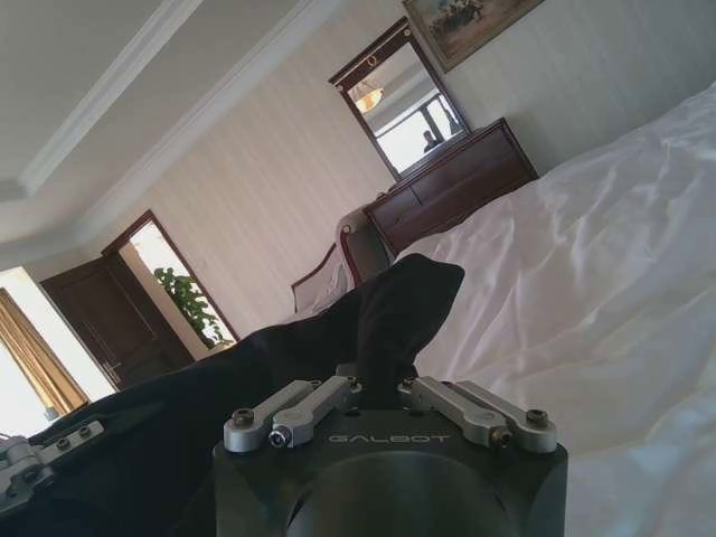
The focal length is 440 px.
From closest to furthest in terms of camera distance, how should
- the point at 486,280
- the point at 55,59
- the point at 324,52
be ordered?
1. the point at 486,280
2. the point at 55,59
3. the point at 324,52

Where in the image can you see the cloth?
[380, 319]

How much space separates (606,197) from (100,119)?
10.888ft

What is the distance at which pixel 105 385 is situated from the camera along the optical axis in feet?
13.45

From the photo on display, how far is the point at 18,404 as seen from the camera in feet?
13.28

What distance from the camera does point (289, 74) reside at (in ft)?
11.69

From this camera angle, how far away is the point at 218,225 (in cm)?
418.6

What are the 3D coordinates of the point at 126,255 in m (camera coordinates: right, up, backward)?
(-2.454, 0.183, -4.747)

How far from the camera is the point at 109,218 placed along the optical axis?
4527 mm

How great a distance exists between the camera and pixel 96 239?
15.306 feet

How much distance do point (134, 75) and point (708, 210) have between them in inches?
126.61

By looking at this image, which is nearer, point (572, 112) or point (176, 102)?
point (572, 112)

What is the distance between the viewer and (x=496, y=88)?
3155 millimetres

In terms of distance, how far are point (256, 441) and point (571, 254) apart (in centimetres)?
69.0

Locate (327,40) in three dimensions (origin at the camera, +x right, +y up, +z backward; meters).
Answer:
(-0.196, 1.810, -3.399)

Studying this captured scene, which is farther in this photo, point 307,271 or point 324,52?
point 307,271

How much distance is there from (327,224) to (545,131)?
186.5cm

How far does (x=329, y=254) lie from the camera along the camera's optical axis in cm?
387.5
